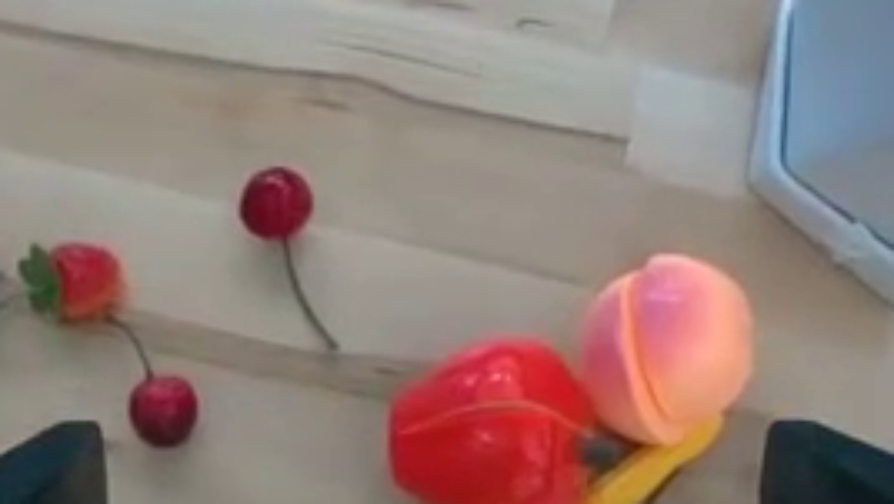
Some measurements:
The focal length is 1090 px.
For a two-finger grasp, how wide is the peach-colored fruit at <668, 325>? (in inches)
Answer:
2.1
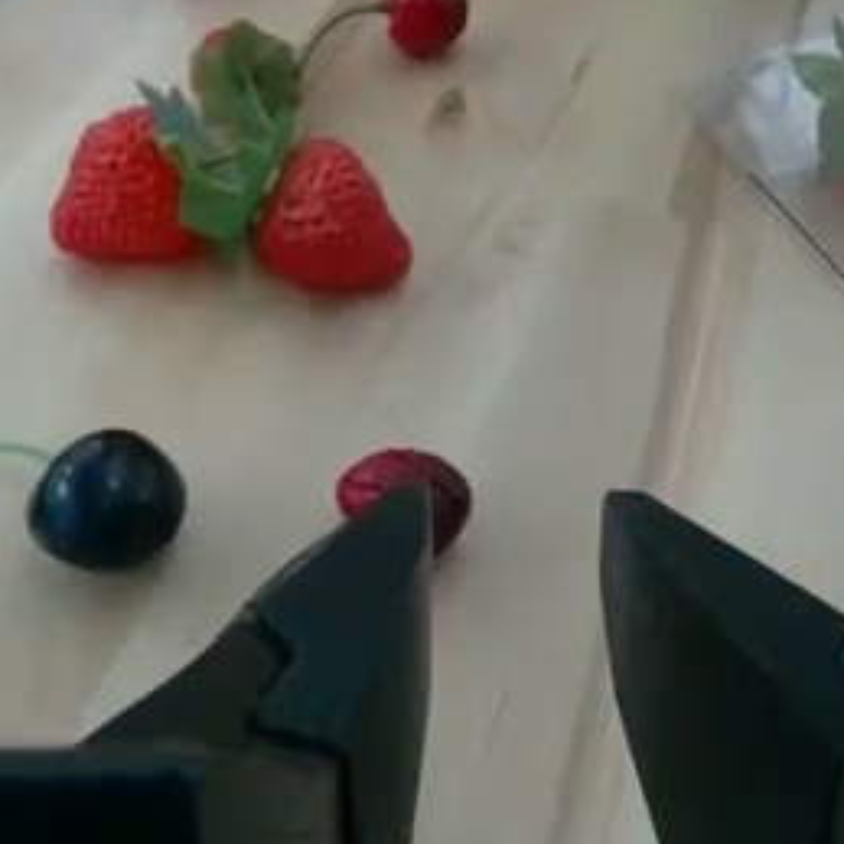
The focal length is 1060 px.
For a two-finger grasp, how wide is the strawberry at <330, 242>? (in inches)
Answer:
1.3
